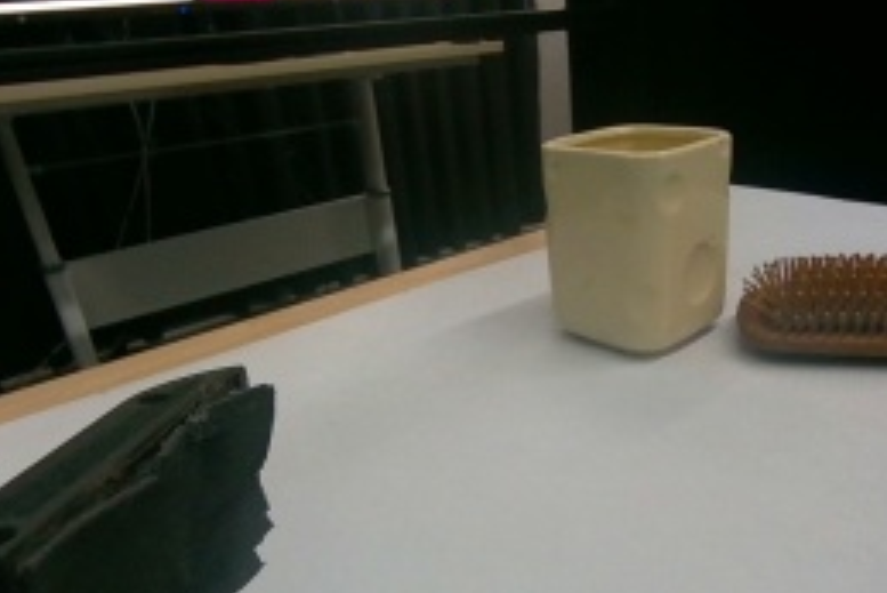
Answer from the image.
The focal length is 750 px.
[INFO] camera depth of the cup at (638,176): 35.9 cm
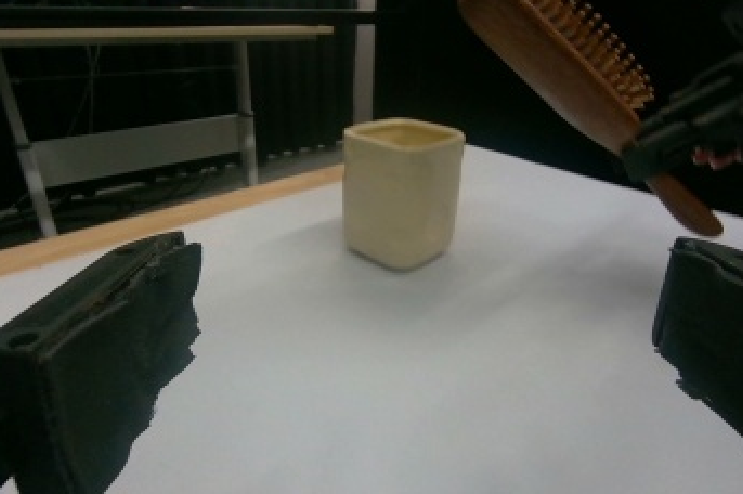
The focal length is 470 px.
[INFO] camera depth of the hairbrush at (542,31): 25.8 cm
